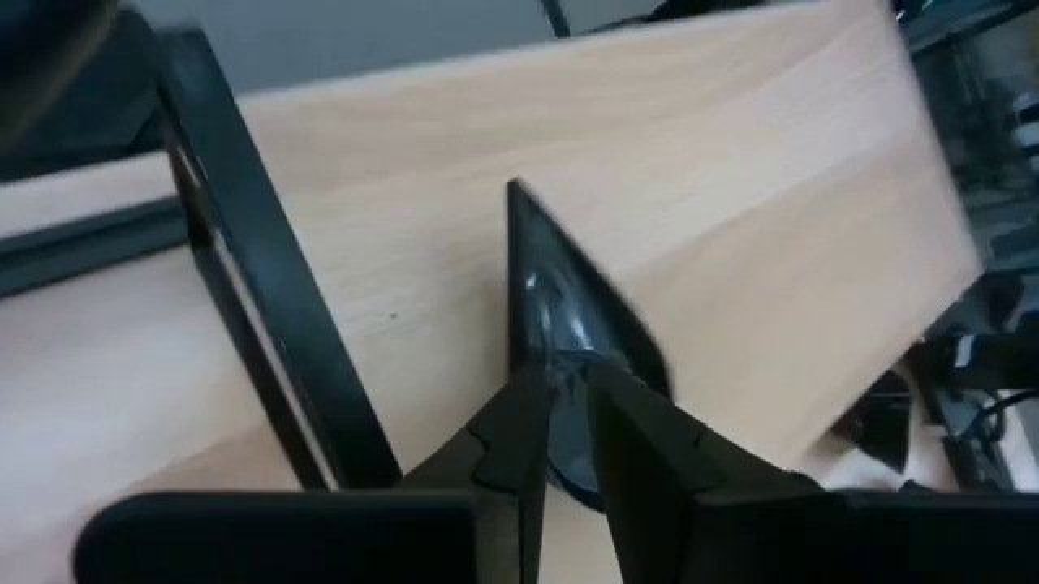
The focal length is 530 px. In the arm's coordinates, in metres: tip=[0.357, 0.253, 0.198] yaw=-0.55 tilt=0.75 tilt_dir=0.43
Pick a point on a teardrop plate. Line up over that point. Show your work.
Teardrop plate: pixel (560, 302)
Going straight down, the gripper lands at: (477, 401)
Error right in the picture ≈ 0.010 m
Error up in the picture ≈ 0.024 m
Picture right, in the arm's axes = (cos(yaw), sin(yaw)) = (cos(-0.55), sin(-0.55)) = (0.853, -0.523)
Picture up, in the arm's axes = (-sin(yaw), cos(yaw)) = (0.523, 0.853)
Move = error right · picture right + error up · picture up = 0.010 · (0.853, -0.523) + 0.024 · (0.523, 0.853) = (0.021, 0.015) m
Target = tip + move = (0.357, 0.253) + (0.021, 0.015) = (0.378, 0.268) m
Length of the move = √(0.021² + 0.015²) = 0.026 m
Lined up to begin with (within 0.02 m)? 0.026 ≥ 0.02, so no
